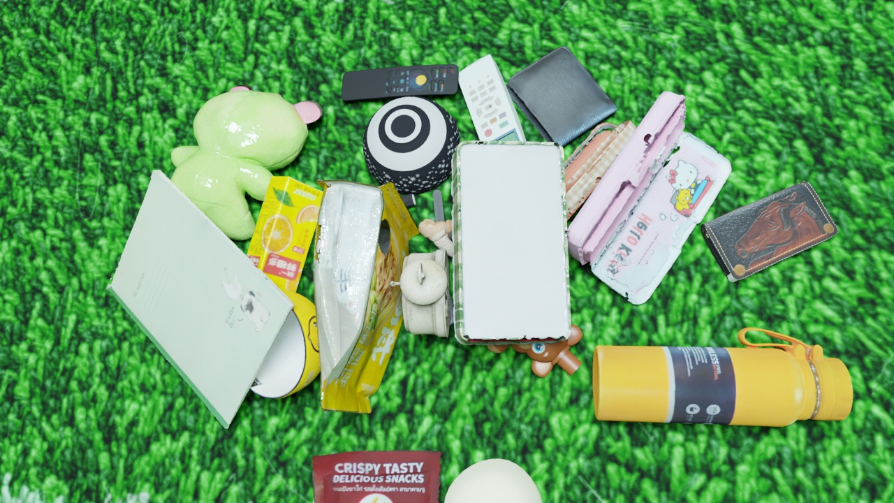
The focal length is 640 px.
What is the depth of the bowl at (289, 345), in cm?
70.9
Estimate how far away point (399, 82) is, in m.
0.792
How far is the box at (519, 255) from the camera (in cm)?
65.0
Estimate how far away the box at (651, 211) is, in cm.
70.0
